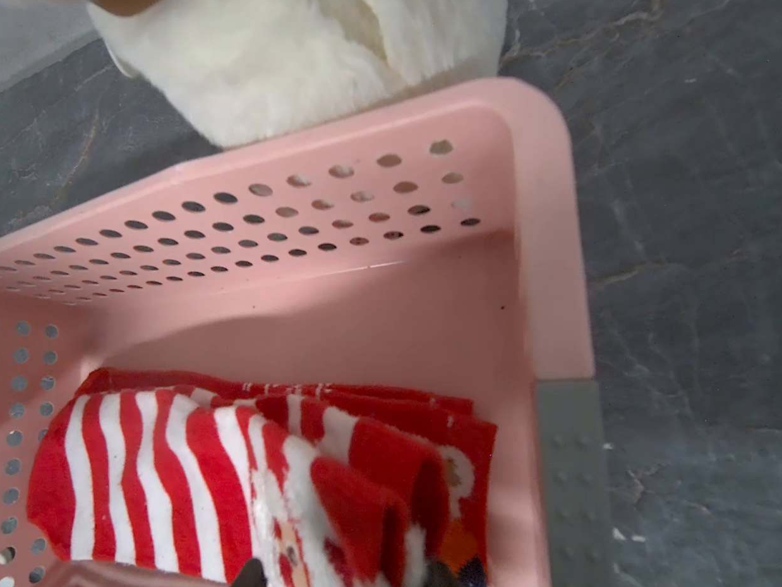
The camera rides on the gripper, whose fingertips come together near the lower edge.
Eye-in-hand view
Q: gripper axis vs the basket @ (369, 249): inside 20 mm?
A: No
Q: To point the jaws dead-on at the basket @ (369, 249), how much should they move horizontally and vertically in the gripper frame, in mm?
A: 7 mm right and 39 mm up
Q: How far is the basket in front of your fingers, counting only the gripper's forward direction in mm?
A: 111 mm
